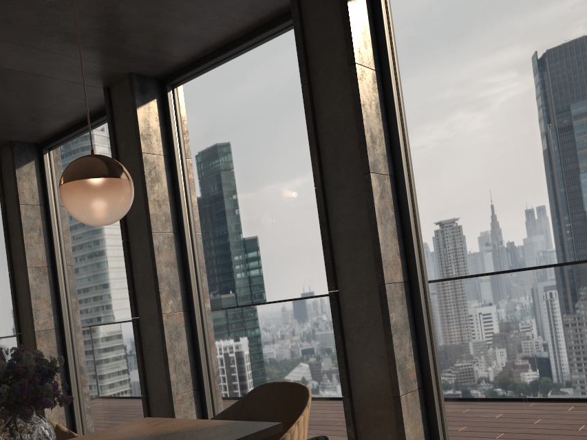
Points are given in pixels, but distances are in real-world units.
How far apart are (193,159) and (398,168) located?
179 cm

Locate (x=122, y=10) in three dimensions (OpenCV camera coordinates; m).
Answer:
(-1.01, -1.23, 3.75)

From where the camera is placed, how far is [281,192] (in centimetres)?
408

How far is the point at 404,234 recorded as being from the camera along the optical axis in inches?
135

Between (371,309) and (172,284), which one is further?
(172,284)

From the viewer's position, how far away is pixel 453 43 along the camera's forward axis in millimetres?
3328

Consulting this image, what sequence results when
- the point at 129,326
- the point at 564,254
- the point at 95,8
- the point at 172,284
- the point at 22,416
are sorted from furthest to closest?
the point at 129,326, the point at 172,284, the point at 95,8, the point at 564,254, the point at 22,416

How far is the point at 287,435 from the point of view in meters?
2.20

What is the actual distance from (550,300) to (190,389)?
2685 millimetres

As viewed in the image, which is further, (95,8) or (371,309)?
(95,8)

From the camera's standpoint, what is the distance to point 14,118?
17.3ft

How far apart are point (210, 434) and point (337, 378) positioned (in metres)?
1.87

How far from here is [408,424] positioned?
314 cm

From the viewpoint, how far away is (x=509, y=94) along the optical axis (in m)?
3.12

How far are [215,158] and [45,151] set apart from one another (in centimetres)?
238

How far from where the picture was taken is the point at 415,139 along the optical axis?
3.45m

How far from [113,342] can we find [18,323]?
1197 mm

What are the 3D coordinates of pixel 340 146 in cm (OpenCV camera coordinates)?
(26, -40, 345)

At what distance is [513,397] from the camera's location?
304 centimetres

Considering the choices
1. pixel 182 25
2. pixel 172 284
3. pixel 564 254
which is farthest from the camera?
pixel 172 284

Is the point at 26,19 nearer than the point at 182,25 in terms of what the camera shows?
Yes

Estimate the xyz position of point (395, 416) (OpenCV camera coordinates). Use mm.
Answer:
(543, 1044, 3144)

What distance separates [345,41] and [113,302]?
3.16 metres
